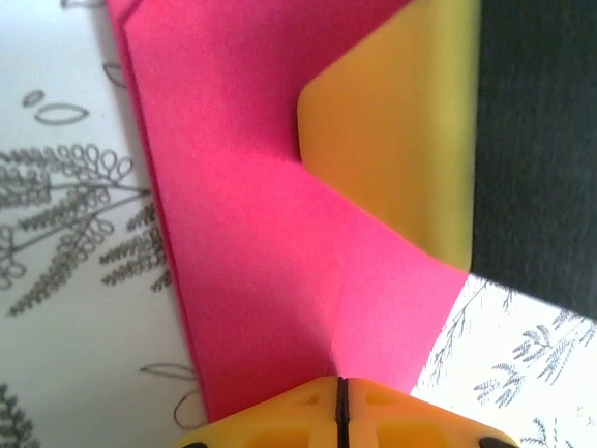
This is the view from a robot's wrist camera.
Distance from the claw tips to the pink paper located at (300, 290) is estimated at 2.9cm.
